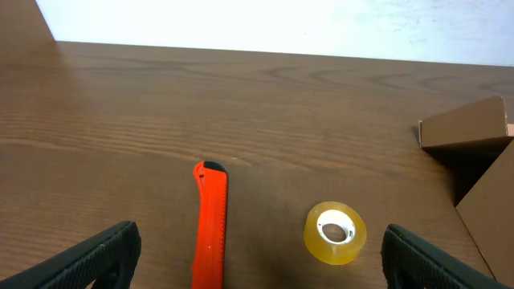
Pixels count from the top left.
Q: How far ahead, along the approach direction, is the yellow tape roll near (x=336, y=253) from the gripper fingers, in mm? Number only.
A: 88
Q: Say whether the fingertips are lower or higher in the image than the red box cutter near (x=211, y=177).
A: lower
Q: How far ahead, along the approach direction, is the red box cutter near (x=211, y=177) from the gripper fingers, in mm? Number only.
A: 164
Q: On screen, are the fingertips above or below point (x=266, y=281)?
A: above
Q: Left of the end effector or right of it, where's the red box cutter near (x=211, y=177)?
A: left
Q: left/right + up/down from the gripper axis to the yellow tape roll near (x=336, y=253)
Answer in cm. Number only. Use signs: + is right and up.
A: 6.6, -10.9
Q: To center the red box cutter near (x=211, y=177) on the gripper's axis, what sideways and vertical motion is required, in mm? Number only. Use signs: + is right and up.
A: -50, -81
